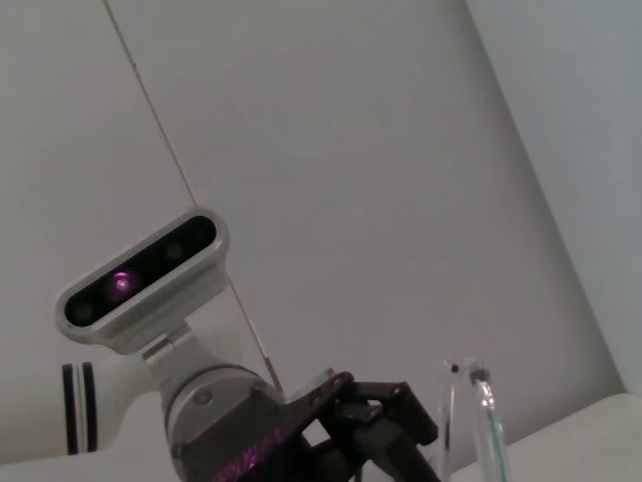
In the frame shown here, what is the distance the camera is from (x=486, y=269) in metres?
0.743

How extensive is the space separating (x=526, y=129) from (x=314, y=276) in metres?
0.277

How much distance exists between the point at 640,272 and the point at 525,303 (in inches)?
4.84

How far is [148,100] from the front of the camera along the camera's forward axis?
2.201 feet

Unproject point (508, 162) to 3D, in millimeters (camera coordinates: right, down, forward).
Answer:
(200, -84, 740)

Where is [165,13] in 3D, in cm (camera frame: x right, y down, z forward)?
(-14.7, -21.6, 67.1)

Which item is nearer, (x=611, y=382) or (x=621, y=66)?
(x=621, y=66)

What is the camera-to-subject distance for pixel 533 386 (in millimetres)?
758

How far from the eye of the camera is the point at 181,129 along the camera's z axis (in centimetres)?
67.9

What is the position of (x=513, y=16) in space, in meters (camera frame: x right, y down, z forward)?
(0.188, -0.219, 0.683)

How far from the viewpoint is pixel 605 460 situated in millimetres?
680

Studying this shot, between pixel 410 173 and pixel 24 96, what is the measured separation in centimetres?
37.6

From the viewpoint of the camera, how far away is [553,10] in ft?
2.050

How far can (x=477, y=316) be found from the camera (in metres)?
0.743

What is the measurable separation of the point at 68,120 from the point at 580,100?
0.476 metres

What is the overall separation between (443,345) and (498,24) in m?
0.336

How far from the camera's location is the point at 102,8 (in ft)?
2.171

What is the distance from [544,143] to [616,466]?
1.074ft

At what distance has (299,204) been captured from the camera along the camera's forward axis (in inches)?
27.68
